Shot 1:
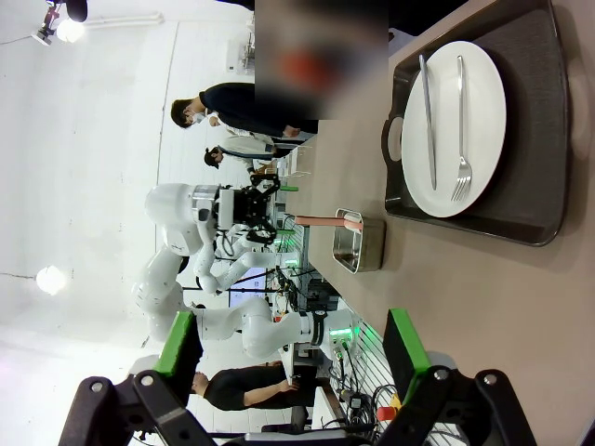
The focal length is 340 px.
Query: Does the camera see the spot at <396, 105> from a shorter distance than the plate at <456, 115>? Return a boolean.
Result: false
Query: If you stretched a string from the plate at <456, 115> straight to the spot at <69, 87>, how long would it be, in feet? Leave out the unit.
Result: 16.4
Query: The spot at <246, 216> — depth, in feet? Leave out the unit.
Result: 2.3
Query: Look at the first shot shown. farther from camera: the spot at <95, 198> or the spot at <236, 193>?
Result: spot at <95, 198>
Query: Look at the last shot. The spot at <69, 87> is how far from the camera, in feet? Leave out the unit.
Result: 11.9
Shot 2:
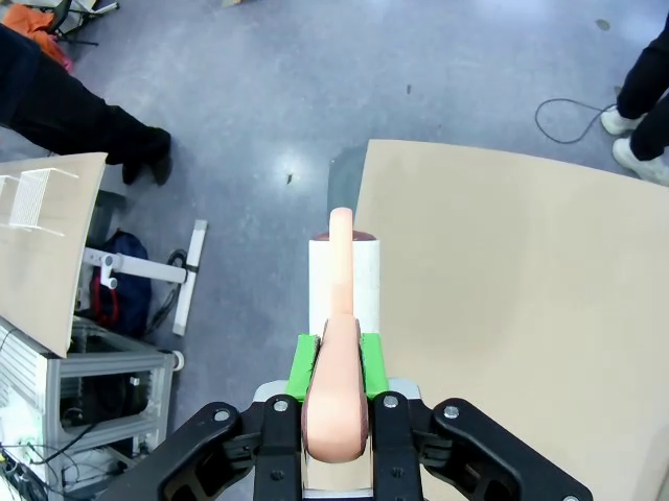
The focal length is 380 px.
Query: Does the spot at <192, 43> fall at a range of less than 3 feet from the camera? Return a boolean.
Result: false
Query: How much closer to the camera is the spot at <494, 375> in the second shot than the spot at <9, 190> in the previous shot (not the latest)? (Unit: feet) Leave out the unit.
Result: 10.1
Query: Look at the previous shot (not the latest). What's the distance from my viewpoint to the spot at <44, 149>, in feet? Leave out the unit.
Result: 11.9
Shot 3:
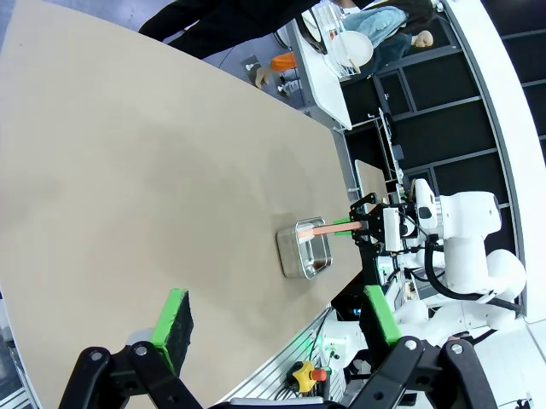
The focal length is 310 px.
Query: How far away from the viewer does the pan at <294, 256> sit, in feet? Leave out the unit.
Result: 2.1
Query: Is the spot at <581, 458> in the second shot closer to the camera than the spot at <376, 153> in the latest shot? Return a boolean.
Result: true
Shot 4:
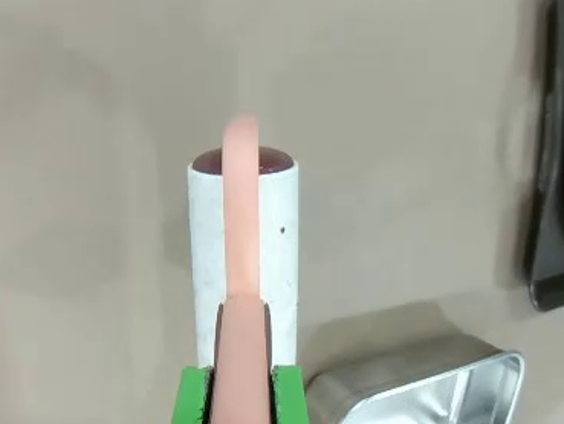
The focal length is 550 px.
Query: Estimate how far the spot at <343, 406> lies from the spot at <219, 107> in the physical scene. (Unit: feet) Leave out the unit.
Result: 0.6
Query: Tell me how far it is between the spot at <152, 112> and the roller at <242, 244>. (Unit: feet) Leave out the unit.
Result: 0.4
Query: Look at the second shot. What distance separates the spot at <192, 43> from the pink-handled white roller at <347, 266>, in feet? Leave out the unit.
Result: 7.6
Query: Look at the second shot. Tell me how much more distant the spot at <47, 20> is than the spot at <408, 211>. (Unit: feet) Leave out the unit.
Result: 4.4
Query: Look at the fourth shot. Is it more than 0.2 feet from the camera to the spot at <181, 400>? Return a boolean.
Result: true
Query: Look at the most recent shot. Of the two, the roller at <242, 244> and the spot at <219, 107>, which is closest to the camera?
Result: roller at <242, 244>
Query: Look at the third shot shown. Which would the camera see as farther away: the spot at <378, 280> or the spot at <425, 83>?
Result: spot at <425, 83>
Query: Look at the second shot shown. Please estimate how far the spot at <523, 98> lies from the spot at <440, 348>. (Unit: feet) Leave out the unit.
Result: 4.4
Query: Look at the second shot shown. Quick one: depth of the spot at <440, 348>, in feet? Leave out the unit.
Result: 1.4
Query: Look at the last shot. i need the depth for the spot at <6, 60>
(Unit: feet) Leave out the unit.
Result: 0.8
